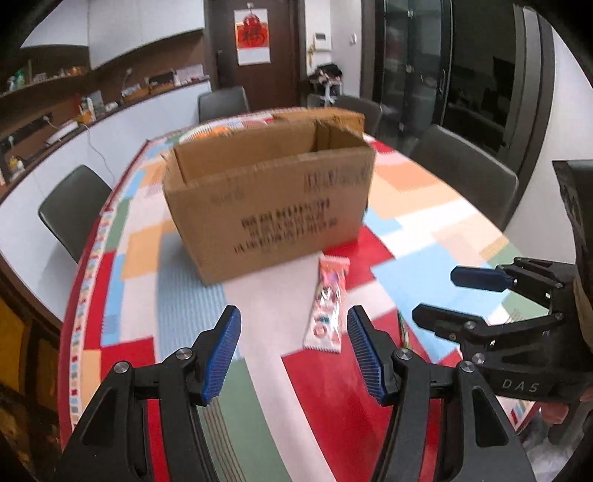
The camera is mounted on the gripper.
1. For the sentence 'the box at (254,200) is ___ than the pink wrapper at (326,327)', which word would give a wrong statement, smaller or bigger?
Smaller.
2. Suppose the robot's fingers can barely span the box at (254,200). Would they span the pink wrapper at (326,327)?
Yes.
